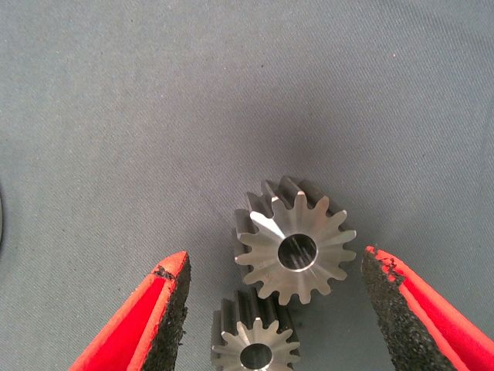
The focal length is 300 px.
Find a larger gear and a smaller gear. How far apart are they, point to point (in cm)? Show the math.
Larger gear: at (290, 250), depth ≈ 12.4 cm
Smaller gear: at (255, 338), depth ≈ 13.0 cm
Difference in the image plane ≈ 4.3 cm
Depth difference = 13.0 - 12.4 = 0.6 cm
Total distance = √(difference in the image plane² + depth difference²) = √(4.3² + 0.6²) = 4.3 cm
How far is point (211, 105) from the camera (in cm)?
13.1
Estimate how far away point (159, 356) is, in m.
0.066
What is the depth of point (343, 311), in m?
0.160
